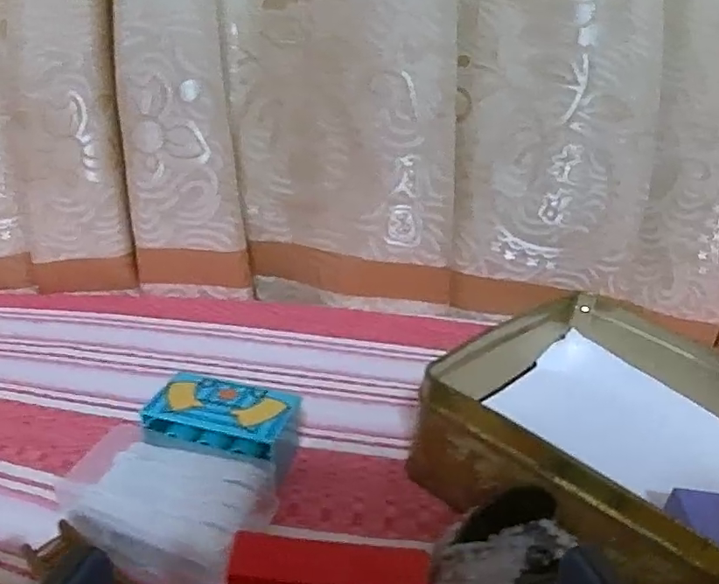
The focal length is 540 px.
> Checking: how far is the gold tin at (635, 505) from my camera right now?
I'd say 15.7 centimeters.
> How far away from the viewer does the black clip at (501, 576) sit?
Looks like 15.0 centimeters.
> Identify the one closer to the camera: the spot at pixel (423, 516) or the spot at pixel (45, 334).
The spot at pixel (423, 516) sits closer.
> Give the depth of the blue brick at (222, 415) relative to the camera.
It's about 21.6 centimeters away.
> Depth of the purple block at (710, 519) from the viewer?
It's about 18.4 centimeters away.
